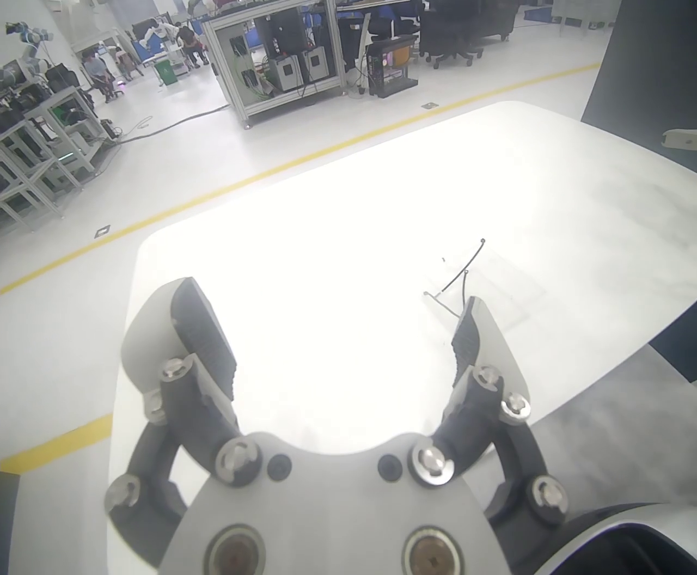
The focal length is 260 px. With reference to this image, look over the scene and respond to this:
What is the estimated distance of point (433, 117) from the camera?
2.200 m

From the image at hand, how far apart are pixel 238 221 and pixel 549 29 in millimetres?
6185

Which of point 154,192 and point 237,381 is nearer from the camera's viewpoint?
point 237,381

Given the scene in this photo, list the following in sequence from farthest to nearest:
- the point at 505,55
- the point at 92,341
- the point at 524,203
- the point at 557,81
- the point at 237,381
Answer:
the point at 505,55, the point at 557,81, the point at 92,341, the point at 524,203, the point at 237,381

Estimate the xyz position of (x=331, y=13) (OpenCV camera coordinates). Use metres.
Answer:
(-0.072, -2.666, 2.374)

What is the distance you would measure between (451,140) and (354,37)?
311.6 centimetres

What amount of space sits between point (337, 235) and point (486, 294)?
24.5cm

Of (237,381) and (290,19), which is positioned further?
(290,19)

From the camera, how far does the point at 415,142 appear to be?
1.963ft

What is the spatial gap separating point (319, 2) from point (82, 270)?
330.3cm

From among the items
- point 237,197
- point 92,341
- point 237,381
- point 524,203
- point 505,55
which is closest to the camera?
point 237,381

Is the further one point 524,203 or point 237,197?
point 237,197

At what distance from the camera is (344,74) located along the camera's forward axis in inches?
109.56

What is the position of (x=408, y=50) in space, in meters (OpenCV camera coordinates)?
(0.712, -2.450, 2.566)

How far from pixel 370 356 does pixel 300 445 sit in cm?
12.0

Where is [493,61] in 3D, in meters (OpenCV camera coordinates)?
(1.839, -2.696, 2.910)

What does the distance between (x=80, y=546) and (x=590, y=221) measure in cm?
173.8

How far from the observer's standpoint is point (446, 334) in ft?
1.007

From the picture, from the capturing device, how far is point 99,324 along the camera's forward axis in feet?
4.607

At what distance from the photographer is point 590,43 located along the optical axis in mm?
3045

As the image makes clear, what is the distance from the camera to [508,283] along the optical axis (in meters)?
0.332

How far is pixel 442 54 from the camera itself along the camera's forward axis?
119.56 inches

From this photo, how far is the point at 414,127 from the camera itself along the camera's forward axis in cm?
214.0
